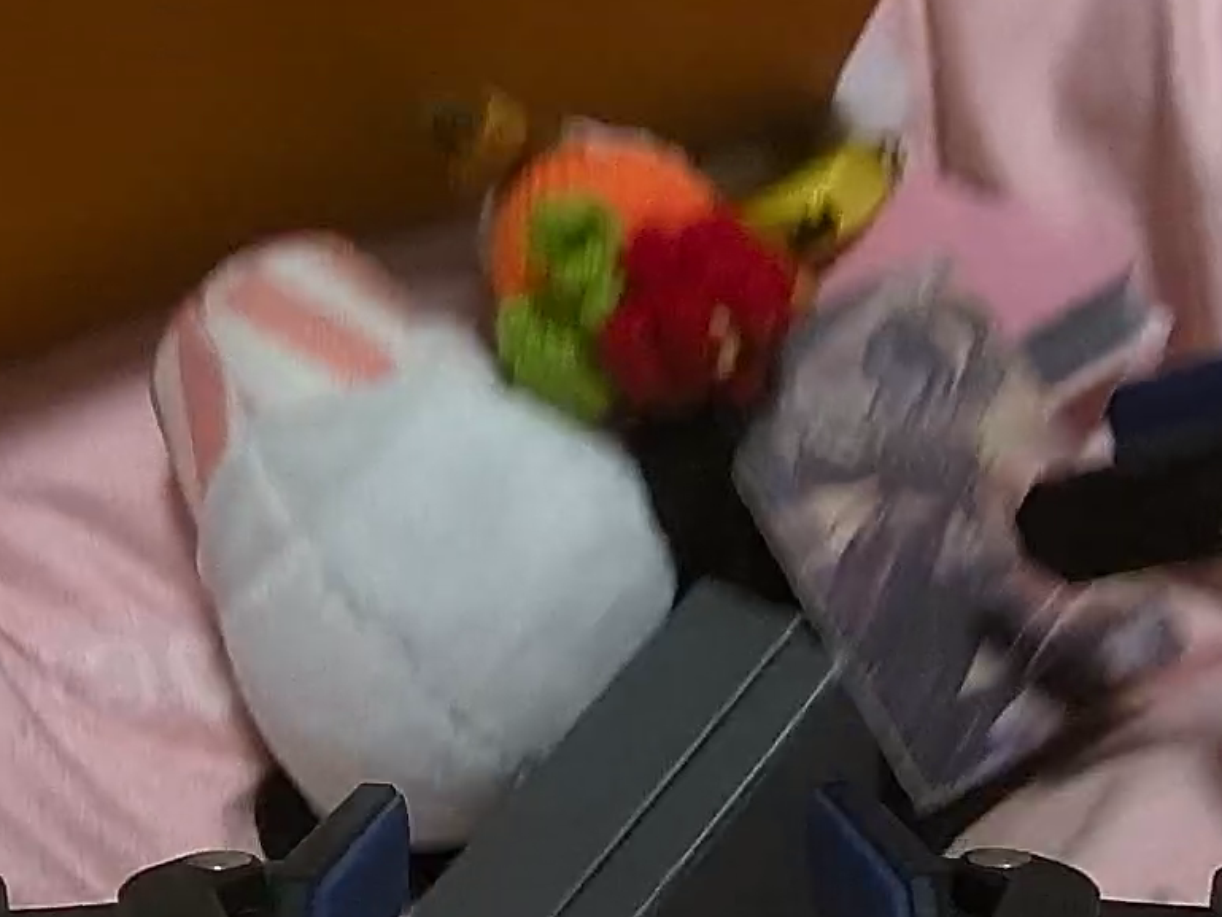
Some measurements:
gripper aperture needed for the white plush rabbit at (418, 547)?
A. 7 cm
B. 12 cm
A. 7 cm
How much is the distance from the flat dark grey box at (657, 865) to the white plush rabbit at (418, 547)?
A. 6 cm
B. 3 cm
A. 6 cm
